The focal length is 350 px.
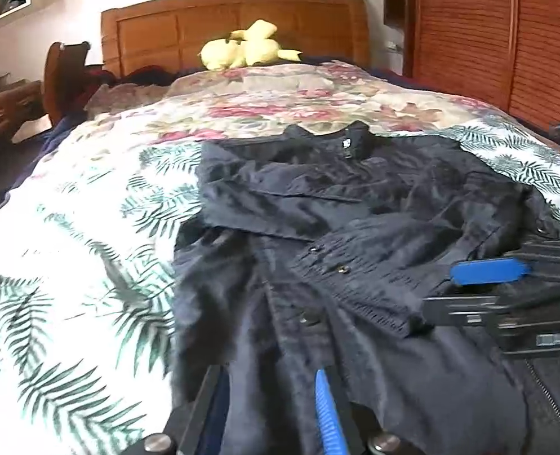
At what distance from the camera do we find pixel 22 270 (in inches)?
13.00

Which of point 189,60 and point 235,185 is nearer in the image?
point 235,185

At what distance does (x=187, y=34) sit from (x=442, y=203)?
1705 mm

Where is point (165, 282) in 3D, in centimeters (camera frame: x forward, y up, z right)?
(30.9, -4.9, -10.7)

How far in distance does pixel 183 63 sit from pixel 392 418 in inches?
73.17

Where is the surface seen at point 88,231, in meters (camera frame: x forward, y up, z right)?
(0.401, 0.003, -0.247)

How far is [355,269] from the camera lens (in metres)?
0.30

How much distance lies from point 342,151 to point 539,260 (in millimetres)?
432

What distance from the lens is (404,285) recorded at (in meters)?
0.27

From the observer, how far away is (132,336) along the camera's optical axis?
23.6 cm

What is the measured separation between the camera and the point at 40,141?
1.17 meters

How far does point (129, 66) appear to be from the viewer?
62.17 inches

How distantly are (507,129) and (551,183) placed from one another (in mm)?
259

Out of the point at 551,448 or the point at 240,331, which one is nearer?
the point at 551,448

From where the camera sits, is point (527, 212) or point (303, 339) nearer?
point (303, 339)

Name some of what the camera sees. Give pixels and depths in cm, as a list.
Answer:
- wooden headboard (233,15): 161.5 cm
- yellow plush toy (247,46): 155.4 cm
- bed cover (70,274): 31.1 cm
- dark jacket (363,229): 35.8 cm

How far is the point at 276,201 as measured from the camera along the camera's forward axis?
0.43m

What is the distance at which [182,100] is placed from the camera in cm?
122.6
